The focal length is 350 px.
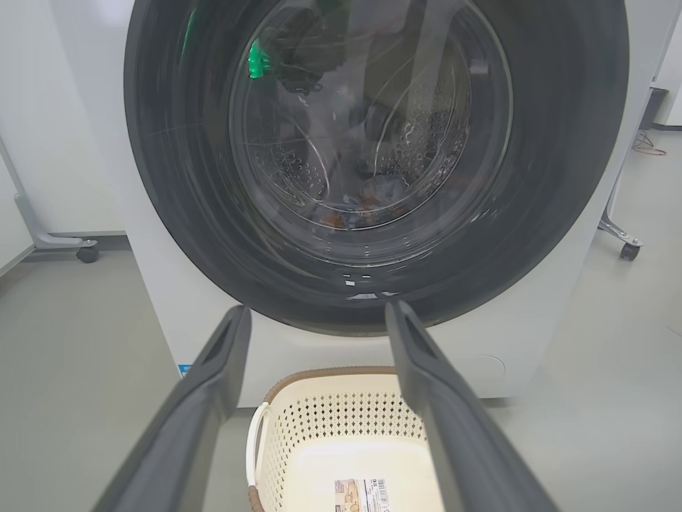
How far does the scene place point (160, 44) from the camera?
253mm

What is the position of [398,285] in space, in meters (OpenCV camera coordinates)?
(0.064, 0.034, 0.395)

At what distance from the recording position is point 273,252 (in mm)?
362

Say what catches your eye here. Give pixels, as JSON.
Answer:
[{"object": "clothes", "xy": [369, 201]}, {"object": "washing machine door", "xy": [374, 142]}]

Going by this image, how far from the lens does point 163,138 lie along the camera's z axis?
0.285 meters

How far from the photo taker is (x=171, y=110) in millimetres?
280

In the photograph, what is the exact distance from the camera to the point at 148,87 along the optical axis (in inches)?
10.43

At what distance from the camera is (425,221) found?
403 mm

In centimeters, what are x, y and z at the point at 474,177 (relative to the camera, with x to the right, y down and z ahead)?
(13.8, -8.1, 37.6)

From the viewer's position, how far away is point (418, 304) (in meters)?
0.403

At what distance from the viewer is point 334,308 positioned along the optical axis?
1.275 feet
